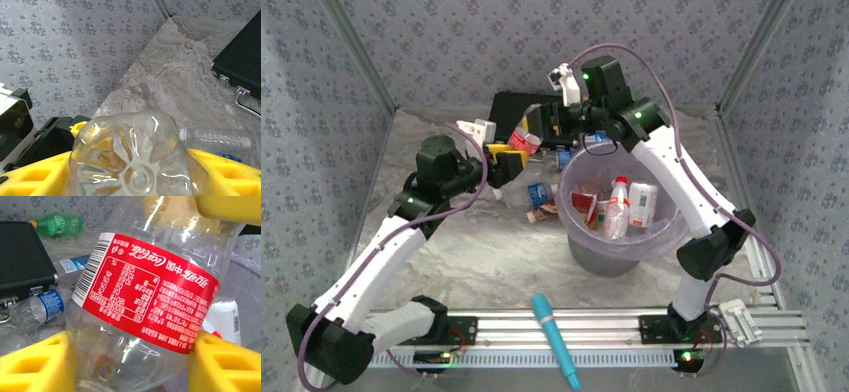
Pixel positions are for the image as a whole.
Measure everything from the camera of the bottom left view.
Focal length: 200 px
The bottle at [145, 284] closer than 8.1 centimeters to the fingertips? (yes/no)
yes
